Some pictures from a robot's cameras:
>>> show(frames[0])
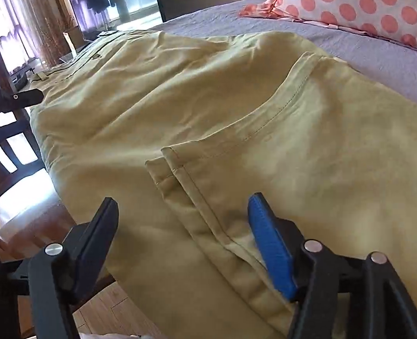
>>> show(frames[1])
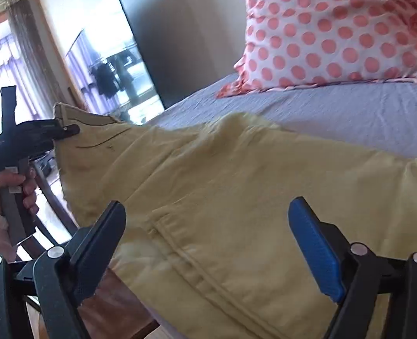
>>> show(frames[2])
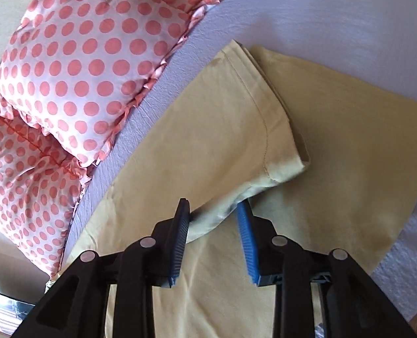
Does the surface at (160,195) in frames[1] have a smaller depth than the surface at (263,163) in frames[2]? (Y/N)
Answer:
N.
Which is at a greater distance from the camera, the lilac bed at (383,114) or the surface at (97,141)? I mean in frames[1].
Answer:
The surface at (97,141).
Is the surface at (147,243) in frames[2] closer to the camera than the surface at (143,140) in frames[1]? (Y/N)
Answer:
Y.
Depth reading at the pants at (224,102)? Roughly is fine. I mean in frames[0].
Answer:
~20 cm.
